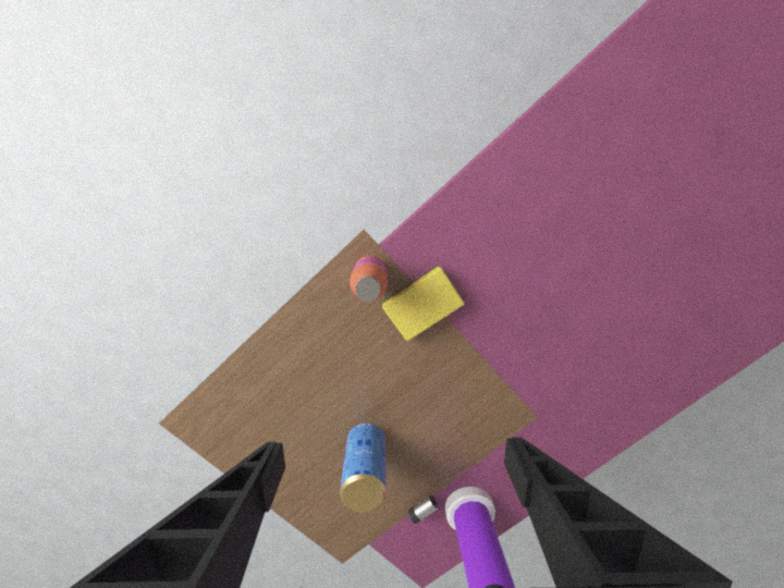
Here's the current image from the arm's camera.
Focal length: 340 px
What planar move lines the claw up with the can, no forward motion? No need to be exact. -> Left 4 centimetres, down 29 centimetres.
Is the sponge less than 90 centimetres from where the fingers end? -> Yep.
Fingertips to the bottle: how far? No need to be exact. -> 30 centimetres.
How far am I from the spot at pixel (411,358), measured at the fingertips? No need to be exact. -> 45 centimetres.
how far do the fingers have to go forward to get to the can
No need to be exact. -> 29 centimetres.
